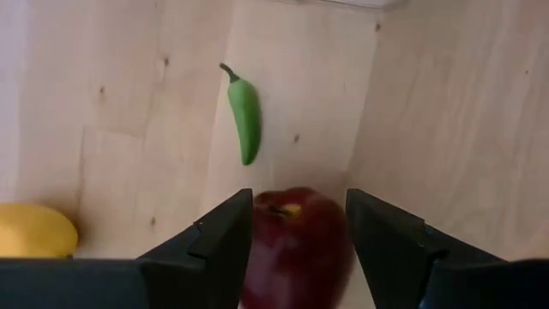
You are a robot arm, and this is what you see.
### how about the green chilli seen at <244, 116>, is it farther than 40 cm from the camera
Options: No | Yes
No

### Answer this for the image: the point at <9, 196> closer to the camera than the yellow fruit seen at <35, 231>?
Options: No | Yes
No

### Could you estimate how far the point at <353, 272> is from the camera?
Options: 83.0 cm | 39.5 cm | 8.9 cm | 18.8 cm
18.8 cm

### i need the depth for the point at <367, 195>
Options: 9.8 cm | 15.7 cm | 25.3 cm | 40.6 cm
9.8 cm

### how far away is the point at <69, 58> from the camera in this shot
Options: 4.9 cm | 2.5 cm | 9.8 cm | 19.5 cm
19.5 cm

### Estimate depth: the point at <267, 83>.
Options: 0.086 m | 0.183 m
0.183 m

